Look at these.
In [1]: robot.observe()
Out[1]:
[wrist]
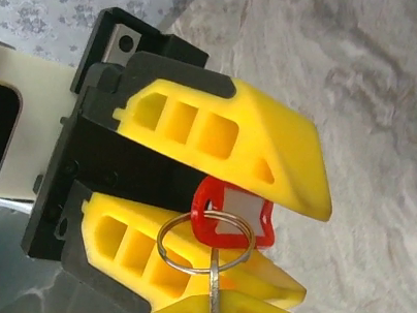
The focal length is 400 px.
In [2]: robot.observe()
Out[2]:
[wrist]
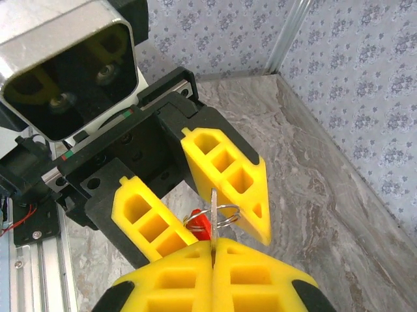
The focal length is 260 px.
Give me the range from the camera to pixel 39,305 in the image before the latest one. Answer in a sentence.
It's about 65.5cm away.
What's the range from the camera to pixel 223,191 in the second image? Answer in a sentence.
The depth is 11.6cm.
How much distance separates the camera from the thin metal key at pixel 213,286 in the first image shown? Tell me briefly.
Around 8.7cm.
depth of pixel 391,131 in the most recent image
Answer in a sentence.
I'd say 62.4cm.
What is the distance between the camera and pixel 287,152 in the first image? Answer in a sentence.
The camera is 9.8cm from pixel 287,152 in the first image.
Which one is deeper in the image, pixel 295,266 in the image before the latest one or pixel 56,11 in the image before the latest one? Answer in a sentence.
Pixel 56,11 in the image before the latest one lies farther out.
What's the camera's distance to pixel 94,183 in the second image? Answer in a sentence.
It's 12.1cm away.
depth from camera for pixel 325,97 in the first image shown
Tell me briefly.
Around 48.2cm.
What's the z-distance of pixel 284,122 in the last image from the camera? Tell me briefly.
Depth: 76.3cm.
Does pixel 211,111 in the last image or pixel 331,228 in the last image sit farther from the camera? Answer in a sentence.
Pixel 331,228 in the last image is further away.
